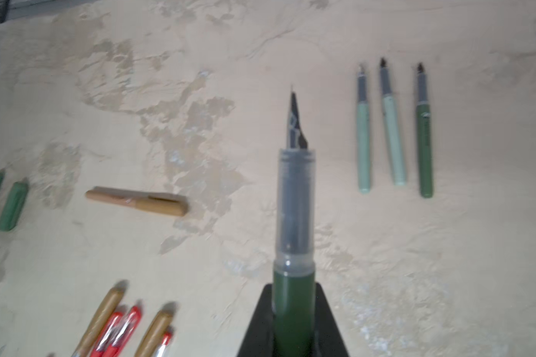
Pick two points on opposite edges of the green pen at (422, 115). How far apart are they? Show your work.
Actual size ≈ 12.3 cm
Endpoints: (421, 63), (426, 197)
Size in the image = √((426 − 421)² + (197 − 63)²) = 134 px
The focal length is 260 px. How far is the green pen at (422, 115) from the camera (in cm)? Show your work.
Distance from the camera = focal length × actual size / size in the image = 260 × 12.3 / 134 = 23.9 cm
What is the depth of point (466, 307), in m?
0.21
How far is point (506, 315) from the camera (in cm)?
19.9
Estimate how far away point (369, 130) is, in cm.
25.7
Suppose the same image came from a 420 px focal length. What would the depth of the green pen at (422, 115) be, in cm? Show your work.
Distance from the camera = focal length × actual size / size in the image = 420 × 12.3 / 134 = 38.6 cm
